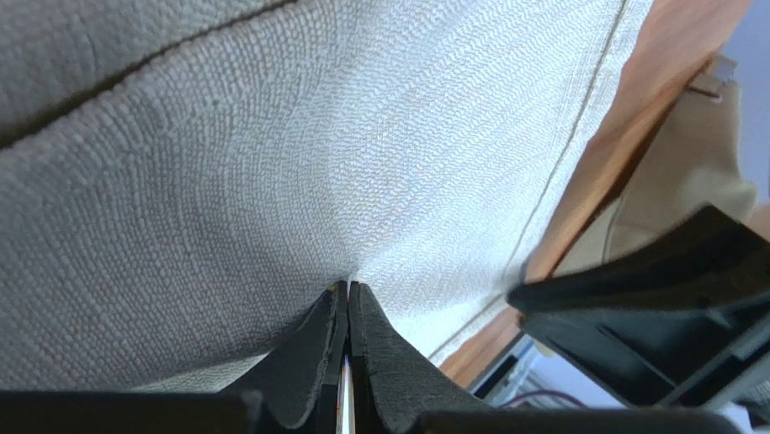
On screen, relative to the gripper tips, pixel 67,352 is lower.
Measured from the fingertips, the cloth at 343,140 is 5.0 centimeters away.
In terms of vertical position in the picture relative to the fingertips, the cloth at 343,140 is further up.
